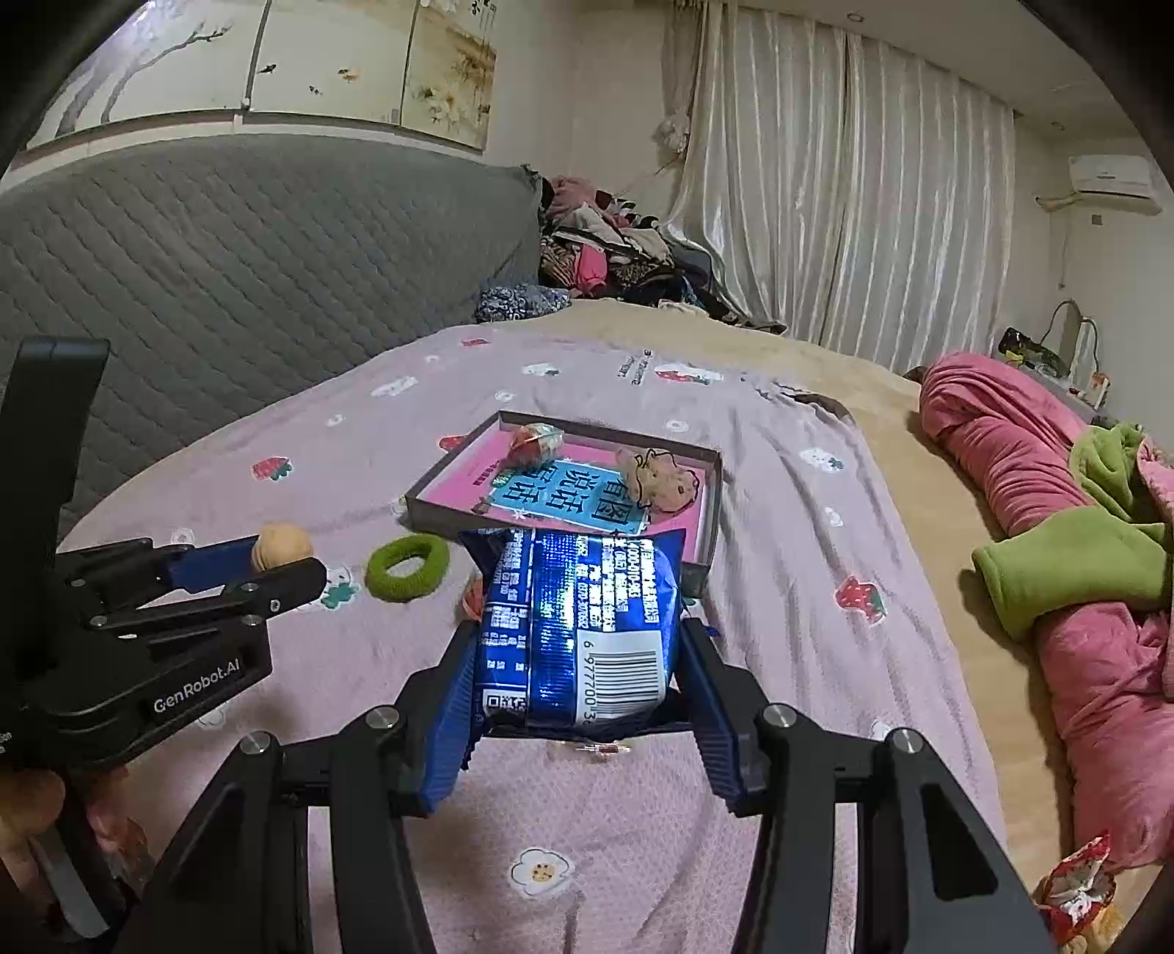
### Does a 8 centimeters opening suffice to grasp the blue foil snack pack across its width?
yep

